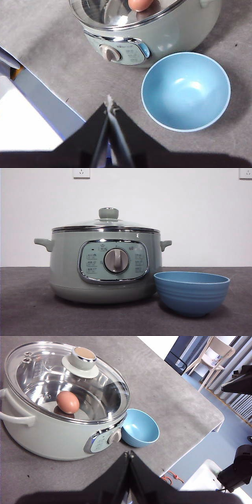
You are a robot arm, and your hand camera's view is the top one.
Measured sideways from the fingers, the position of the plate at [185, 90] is 5 inches right.
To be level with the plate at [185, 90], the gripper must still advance 8 inches.
